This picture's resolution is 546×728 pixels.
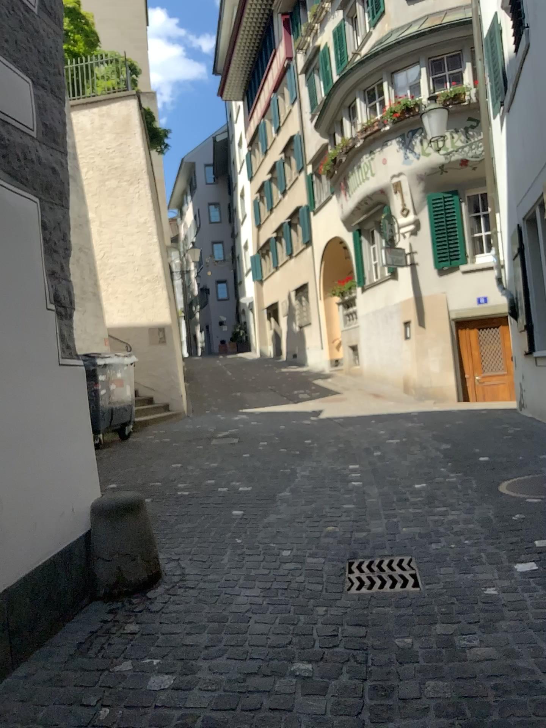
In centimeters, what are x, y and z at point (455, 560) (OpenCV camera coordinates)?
(98, 108, 333)

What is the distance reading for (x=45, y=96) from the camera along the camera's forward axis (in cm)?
319

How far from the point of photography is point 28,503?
8.90ft

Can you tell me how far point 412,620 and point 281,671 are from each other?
2.18 feet

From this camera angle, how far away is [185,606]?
2947mm

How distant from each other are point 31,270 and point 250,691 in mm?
2056

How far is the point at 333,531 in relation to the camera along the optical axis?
12.9 feet

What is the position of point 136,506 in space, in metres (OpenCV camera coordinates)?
(-0.74, 0.77, 3.29)

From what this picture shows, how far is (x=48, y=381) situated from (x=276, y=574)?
1.55m

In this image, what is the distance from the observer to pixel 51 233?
3141 millimetres

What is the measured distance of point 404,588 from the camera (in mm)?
3008

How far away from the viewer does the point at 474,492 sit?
459 centimetres

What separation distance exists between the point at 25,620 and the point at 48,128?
238cm

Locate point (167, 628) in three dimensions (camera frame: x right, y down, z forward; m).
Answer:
(-0.47, 1.19, 2.73)

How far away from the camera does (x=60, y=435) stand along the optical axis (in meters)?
3.05

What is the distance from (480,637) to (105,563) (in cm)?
181

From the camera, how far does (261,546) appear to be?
375 cm
